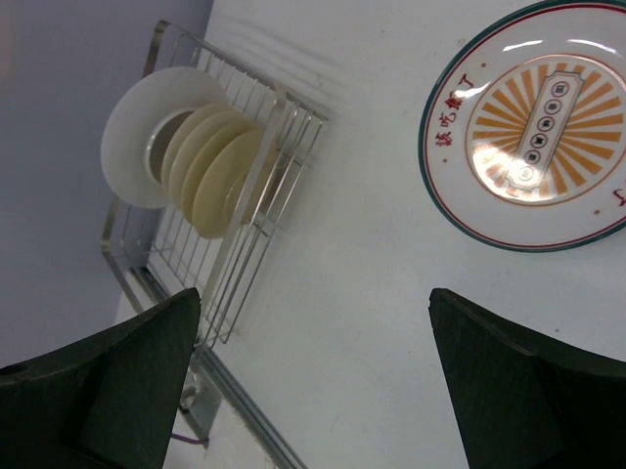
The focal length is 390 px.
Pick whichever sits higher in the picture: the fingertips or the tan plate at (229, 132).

the tan plate at (229, 132)

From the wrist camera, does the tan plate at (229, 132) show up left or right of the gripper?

left

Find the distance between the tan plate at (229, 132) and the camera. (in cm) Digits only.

43.2

